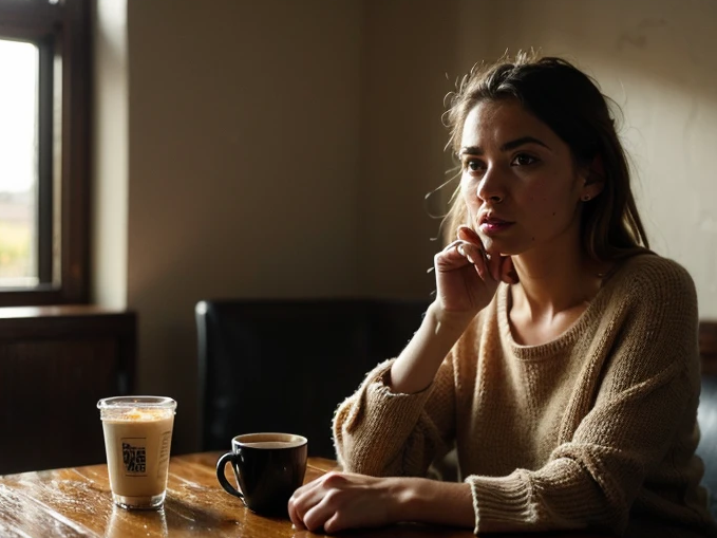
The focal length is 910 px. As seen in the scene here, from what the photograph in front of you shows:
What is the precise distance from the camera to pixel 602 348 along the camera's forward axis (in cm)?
132

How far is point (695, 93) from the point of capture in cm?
200

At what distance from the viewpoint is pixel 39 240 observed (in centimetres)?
251

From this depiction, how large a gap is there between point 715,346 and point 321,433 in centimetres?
95

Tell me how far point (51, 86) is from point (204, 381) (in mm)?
967

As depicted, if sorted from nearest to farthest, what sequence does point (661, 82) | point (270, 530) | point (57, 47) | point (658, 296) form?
1. point (270, 530)
2. point (658, 296)
3. point (661, 82)
4. point (57, 47)

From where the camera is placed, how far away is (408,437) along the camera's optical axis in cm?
141

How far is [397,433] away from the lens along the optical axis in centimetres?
137

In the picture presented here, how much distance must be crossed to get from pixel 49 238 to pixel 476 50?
1.30 metres

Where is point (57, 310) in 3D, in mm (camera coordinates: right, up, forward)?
(-763, -104, 2279)

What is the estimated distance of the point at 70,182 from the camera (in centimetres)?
250

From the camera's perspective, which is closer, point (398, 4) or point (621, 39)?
point (621, 39)

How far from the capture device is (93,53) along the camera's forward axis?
2527 millimetres

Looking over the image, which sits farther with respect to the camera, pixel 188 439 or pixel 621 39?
pixel 188 439

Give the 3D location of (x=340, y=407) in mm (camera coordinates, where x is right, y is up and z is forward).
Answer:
(-29, -223, 1468)

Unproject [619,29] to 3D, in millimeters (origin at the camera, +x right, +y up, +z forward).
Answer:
(611, 562, 2149)

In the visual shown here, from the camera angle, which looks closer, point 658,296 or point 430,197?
point 658,296

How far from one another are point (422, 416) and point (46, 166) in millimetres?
1537

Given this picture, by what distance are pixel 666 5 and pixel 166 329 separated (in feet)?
4.93

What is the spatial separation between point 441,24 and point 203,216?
2.87 feet

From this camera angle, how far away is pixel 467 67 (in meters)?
2.54

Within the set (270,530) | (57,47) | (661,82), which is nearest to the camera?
(270,530)

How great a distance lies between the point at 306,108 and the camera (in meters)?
2.76
